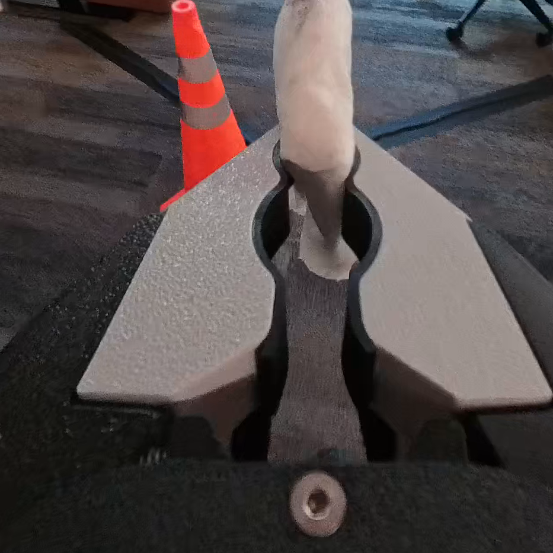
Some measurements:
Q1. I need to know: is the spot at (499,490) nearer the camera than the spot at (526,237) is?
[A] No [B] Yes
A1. B

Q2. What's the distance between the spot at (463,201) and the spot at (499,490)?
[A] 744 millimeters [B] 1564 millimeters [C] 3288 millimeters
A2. B

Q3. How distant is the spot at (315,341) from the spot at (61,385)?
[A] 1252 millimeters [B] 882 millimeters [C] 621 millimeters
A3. A

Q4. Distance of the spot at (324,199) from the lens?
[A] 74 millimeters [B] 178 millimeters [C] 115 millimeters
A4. C

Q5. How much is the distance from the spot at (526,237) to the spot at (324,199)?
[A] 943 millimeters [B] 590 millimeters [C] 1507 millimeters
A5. C

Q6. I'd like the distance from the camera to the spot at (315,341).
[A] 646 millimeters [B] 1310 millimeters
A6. B

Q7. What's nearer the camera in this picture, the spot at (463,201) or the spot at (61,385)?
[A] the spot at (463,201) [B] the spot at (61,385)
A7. B

